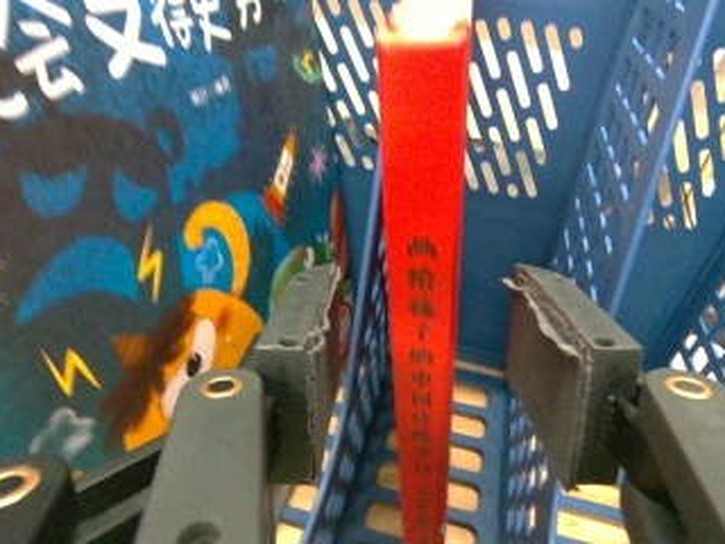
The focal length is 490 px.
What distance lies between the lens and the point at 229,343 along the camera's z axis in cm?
19.1

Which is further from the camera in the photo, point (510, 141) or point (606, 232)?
point (510, 141)

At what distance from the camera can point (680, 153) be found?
0.226m

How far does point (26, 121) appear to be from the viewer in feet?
0.356

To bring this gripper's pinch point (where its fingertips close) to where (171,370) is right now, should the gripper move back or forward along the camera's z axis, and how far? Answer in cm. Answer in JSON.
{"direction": "forward", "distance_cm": 4.9}

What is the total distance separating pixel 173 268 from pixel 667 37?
17.3 centimetres

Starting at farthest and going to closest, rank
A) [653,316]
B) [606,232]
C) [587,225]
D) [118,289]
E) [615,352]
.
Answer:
1. [653,316]
2. [587,225]
3. [606,232]
4. [118,289]
5. [615,352]

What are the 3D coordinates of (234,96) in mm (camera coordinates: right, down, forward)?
(-46, -63, 179)

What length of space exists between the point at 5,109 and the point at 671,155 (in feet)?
0.839

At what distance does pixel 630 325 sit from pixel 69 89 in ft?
0.973

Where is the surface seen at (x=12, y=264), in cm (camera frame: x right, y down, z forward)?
(-7.5, -0.2, 10.9)

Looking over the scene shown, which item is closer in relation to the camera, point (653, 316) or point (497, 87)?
point (497, 87)

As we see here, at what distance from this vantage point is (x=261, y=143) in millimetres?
199

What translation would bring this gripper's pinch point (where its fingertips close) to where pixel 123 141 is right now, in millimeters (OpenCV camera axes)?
(-78, -41, 22)

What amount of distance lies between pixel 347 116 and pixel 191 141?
0.404 ft

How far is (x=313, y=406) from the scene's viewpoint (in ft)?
0.243

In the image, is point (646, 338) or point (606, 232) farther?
point (646, 338)

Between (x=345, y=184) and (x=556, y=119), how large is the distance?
12.0cm

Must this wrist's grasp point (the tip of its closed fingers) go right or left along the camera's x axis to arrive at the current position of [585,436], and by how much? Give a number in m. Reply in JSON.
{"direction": "right", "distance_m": 0.020}

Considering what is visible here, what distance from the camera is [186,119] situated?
156 mm

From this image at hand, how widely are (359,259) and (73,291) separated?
0.206 metres

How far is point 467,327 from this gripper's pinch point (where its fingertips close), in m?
0.225

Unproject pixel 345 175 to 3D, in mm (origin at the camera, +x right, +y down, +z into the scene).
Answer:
(-9, -56, 286)

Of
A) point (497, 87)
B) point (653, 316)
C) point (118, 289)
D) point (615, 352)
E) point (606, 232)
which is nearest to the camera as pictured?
point (615, 352)

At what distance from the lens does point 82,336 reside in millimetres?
128

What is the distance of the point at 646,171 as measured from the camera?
14.5 centimetres

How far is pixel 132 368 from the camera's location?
145 mm
